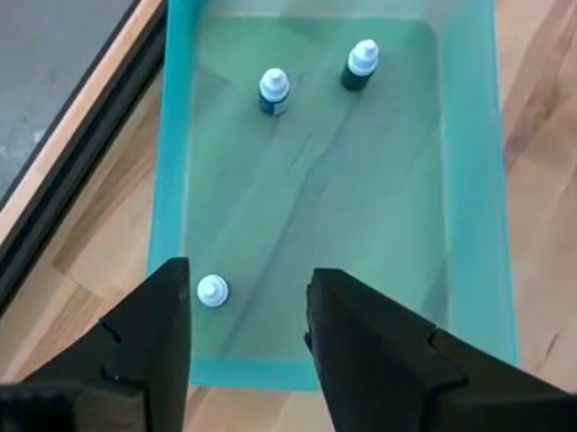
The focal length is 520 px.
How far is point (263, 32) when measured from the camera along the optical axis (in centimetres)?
36.4

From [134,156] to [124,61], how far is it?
6.6 cm

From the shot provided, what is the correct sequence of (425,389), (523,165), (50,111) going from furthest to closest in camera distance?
(50,111), (523,165), (425,389)

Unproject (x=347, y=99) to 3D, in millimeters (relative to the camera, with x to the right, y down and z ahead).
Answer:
(39, -80, 359)

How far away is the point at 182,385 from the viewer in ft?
0.267

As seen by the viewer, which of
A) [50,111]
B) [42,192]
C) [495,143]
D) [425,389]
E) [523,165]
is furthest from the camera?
[50,111]

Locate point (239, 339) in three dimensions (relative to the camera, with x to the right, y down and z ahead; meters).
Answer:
(-0.032, 0.078, 0.328)

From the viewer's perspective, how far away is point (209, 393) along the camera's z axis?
1.054ft

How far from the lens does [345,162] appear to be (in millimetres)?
351

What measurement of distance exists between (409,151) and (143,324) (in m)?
0.305

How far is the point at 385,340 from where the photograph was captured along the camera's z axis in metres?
0.075

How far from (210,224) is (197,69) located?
11.2cm

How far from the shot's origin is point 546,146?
1.186ft

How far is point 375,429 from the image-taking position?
77mm

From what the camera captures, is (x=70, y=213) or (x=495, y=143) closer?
(x=495, y=143)

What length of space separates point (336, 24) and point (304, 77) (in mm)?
46

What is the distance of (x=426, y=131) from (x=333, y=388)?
292 millimetres

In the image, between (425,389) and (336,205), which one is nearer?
(425,389)

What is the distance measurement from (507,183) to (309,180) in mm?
127

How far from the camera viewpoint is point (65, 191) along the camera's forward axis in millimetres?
325

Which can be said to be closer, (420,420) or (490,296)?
(420,420)

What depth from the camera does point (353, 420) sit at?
0.084 meters

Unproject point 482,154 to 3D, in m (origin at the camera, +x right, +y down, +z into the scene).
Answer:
(0.108, -0.035, 0.310)
